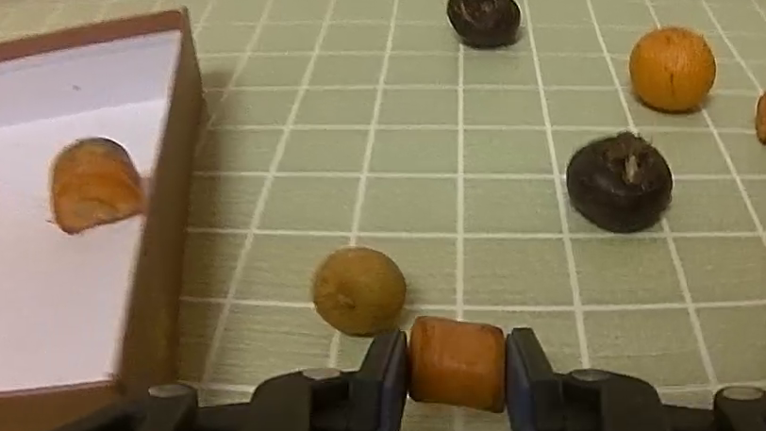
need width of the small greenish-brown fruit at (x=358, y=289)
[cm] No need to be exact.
Approximately 3 centimeters.
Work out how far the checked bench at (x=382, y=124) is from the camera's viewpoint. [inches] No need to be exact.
Somewhere near 12 inches.
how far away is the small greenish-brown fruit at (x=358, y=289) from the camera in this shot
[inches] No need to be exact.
It's roughly 8 inches from the lens.
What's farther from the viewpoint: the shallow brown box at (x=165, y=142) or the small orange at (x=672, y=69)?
I think the small orange.
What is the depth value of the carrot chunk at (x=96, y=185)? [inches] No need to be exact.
Around 9 inches.
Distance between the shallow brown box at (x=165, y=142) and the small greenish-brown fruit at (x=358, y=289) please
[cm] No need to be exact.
Approximately 8 centimeters.
